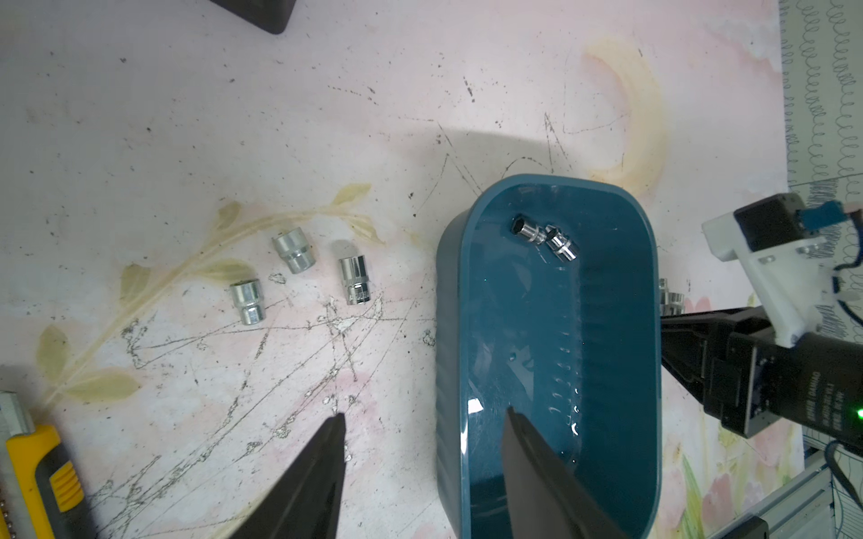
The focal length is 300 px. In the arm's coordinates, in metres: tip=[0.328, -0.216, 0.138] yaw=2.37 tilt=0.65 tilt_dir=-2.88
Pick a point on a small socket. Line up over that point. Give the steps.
Small socket: at (247, 294)
Going straight down, the gripper lands at: (360, 354)
Error right in the image ~ -0.067 m
Error up in the image ~ 0.040 m
Image right, in the arm's axes = (cos(yaw), sin(yaw)) = (cos(2.37), sin(2.37)) = (-0.717, 0.697)
Image up, in the arm's axes = (-sin(yaw), cos(yaw)) = (-0.697, -0.717)
Move = error right * image right + error up * image up = -0.067 * (-0.717, 0.697) + 0.040 * (-0.697, -0.717) = (0.020, -0.075) m
Target = tip + move = (0.328, -0.216) + (0.020, -0.075) = (0.348, -0.291) m
Distance to move = sqrt(0.020**2 + (-0.075)**2) = 0.078 m
Lined up before moving (within 0.02 m)? 0.078 >= 0.02, so no
